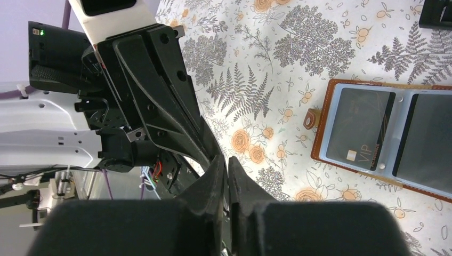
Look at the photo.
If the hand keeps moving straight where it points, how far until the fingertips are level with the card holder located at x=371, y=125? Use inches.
3.2
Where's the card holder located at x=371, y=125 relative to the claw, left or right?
right
